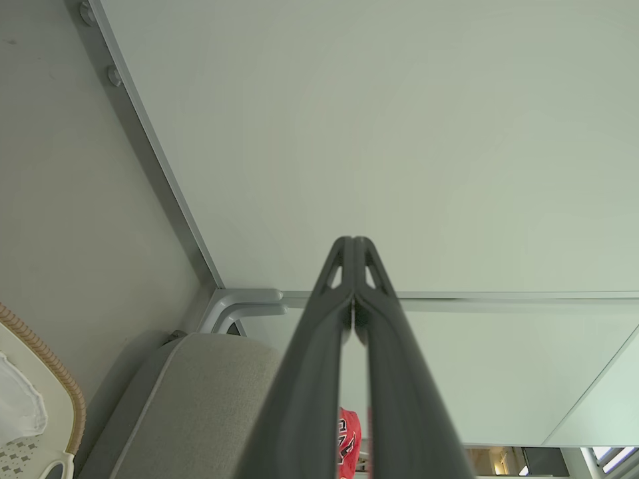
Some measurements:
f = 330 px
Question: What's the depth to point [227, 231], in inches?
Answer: 31

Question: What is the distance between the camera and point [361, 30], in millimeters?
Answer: 513

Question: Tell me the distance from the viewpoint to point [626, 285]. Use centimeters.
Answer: 72

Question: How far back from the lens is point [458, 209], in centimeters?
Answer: 67

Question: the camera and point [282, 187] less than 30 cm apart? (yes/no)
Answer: No

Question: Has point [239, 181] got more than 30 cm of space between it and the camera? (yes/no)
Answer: Yes

